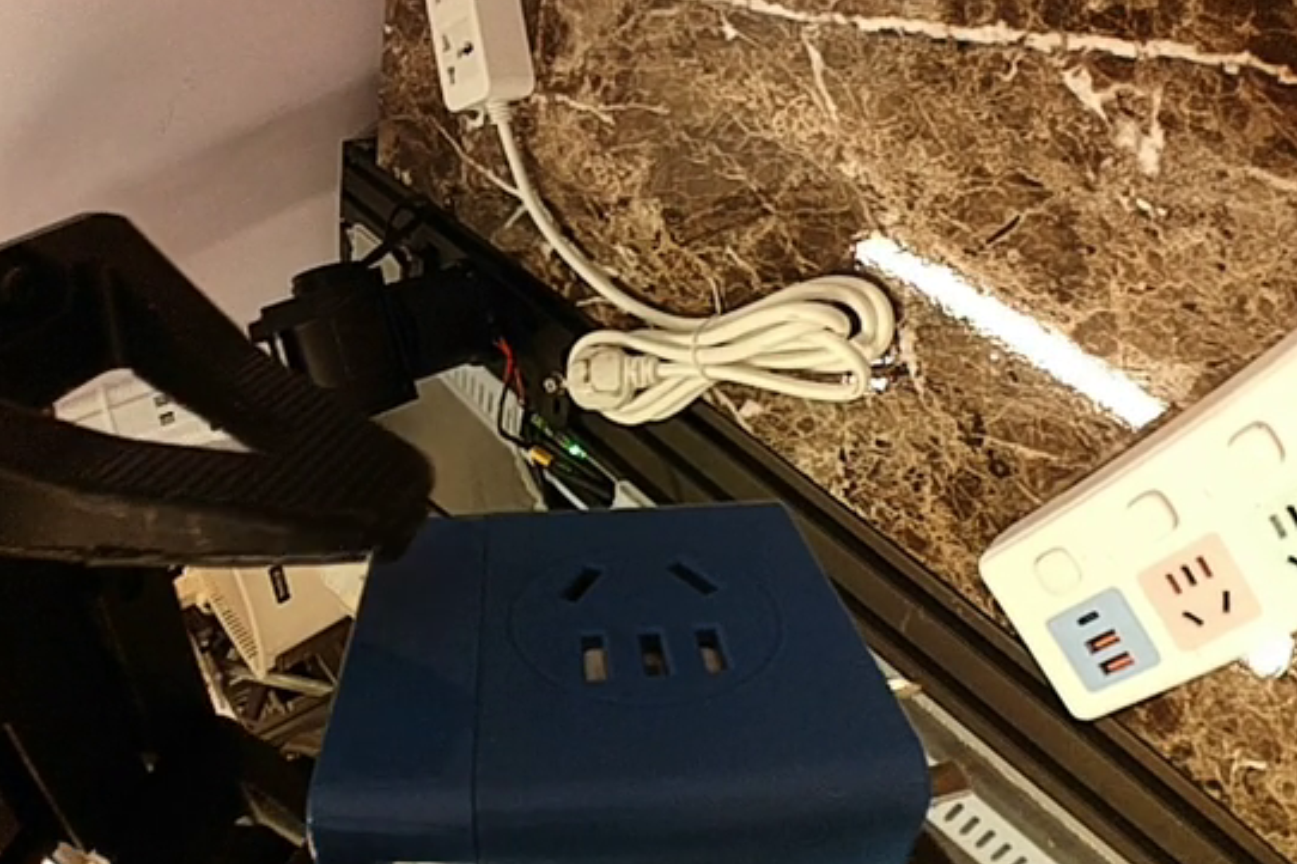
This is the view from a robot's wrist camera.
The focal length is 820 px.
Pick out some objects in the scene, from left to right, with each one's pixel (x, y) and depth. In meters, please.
1. white power strip: [116, 403], 0.389 m
2. coiled white cable: [819, 338], 0.309 m

